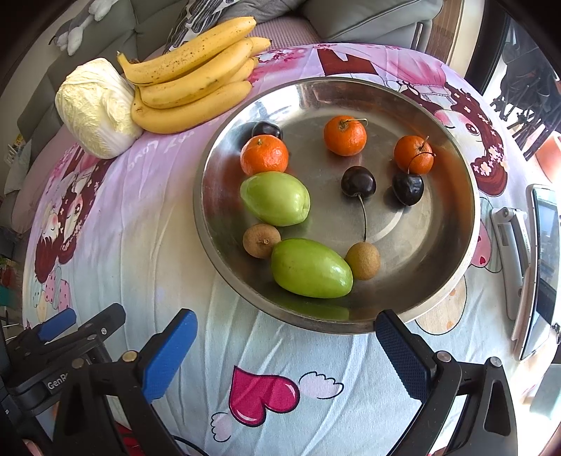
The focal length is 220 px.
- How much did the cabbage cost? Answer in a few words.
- Can't tell from the photo.
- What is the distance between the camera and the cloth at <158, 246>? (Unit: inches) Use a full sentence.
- From the viewpoint of this photo, the cloth at <158, 246> is 7.1 in away.
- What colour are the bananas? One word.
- Yellow
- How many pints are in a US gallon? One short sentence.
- There are eight pints in a US gallon.
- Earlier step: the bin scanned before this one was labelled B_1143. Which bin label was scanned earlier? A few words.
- Bin B_1143
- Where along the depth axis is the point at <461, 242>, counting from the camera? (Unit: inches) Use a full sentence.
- The distance from the camera to the point at <461, 242> is 4.7 in.
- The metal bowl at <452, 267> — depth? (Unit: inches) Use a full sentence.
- In camera coordinates, the metal bowl at <452, 267> has a depth of 4.5 in.
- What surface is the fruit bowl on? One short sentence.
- It is on a surface covered with a cartoon-patterned cloth.
